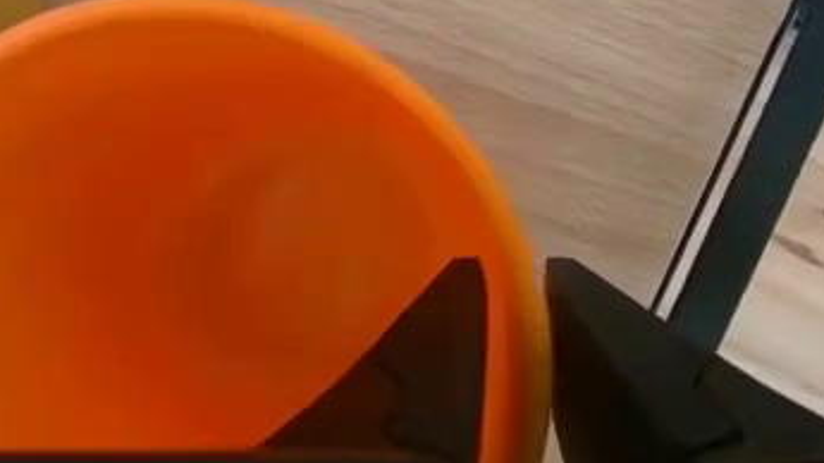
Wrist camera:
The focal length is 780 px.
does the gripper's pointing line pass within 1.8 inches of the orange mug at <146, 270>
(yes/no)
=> no
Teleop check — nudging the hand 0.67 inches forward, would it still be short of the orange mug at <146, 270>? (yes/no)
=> yes
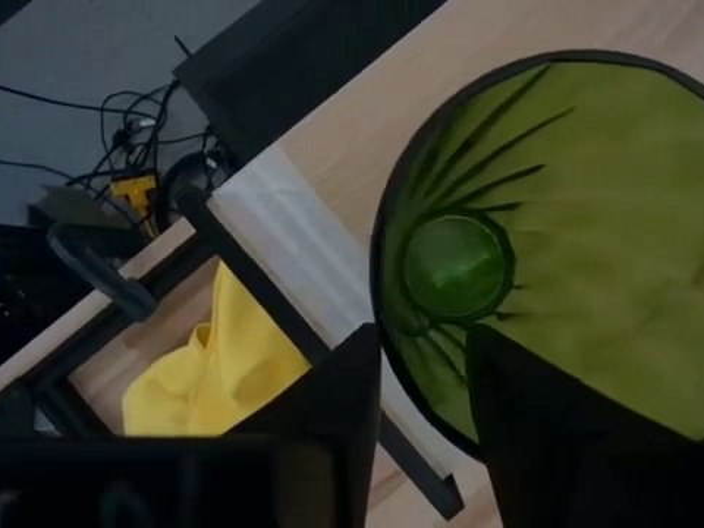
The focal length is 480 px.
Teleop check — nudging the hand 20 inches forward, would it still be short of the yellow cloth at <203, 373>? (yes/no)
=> no
